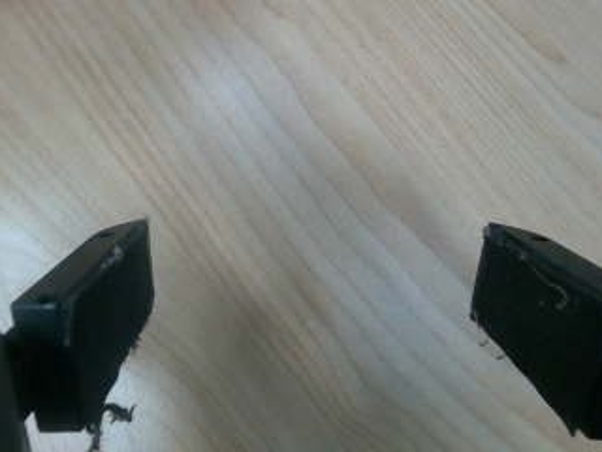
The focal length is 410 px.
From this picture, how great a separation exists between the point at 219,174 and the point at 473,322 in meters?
0.108

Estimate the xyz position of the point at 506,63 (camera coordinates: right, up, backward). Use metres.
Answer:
(0.088, 0.070, -0.182)

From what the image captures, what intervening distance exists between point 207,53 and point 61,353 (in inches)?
4.74

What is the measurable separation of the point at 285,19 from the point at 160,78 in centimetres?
5.4

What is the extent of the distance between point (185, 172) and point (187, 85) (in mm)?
32

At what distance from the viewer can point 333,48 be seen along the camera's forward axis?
162 mm

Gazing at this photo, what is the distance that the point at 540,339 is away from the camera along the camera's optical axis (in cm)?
8.1

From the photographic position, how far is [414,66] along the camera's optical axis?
170mm

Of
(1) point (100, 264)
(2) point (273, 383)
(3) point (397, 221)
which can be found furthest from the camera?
(3) point (397, 221)

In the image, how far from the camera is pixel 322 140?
0.154 m

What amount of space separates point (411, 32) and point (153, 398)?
0.554 ft

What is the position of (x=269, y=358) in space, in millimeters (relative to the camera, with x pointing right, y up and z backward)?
(-11, -44, -135)

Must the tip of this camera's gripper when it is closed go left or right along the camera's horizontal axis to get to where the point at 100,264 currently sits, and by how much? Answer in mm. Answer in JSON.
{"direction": "left", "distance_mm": 38}

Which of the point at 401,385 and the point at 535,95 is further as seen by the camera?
the point at 535,95

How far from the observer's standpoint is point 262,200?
0.472 feet

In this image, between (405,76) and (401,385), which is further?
(405,76)

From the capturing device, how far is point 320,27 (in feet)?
0.531

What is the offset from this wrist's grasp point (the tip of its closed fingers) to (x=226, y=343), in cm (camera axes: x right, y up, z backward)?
(-2.5, -3.0, -2.0)

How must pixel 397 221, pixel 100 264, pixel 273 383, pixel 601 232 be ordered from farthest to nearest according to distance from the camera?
pixel 601 232 > pixel 397 221 > pixel 273 383 > pixel 100 264

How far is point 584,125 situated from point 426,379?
13.2cm

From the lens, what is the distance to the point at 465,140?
6.69 inches

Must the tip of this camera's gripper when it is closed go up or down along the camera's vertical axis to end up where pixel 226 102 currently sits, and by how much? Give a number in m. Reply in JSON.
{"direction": "up", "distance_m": 0.053}

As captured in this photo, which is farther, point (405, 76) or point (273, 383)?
point (405, 76)

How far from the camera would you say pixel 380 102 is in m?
0.163

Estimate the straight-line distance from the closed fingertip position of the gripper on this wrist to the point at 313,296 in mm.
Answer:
34

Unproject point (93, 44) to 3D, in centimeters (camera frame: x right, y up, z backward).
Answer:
(-7.3, 6.4, -13.8)

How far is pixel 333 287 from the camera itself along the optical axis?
145mm
